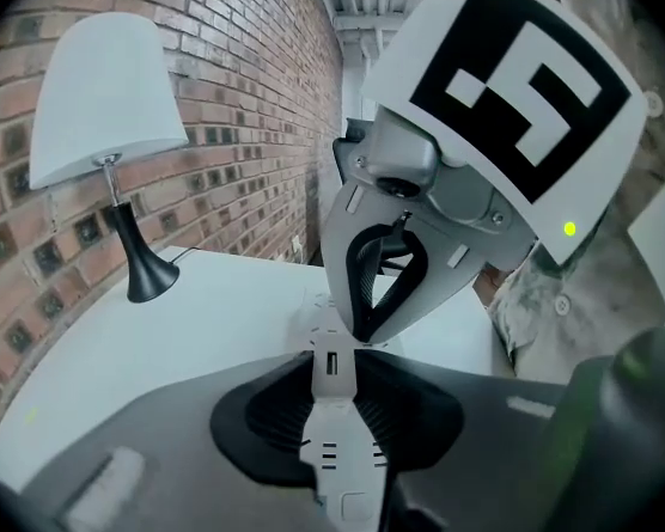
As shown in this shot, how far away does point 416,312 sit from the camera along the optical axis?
118 millimetres

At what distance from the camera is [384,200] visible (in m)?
0.11

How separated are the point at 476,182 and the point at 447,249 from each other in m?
0.04

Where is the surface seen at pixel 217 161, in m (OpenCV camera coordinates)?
(-0.323, -0.294, 0.413)

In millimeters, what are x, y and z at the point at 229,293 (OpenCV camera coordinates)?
(-137, 37, 218)

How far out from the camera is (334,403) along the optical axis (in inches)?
3.05

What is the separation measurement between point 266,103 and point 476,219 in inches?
33.20

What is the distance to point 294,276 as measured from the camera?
254 mm

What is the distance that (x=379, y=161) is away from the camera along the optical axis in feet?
0.23

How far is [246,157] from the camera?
0.54m

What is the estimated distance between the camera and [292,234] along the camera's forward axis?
1.07 metres

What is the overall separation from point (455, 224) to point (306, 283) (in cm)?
18.9

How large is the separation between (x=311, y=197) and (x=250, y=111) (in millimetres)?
870

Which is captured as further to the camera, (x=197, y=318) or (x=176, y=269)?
(x=176, y=269)

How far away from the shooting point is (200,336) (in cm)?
15.9

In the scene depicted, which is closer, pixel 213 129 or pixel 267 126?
pixel 213 129

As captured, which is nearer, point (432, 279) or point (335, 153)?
point (432, 279)
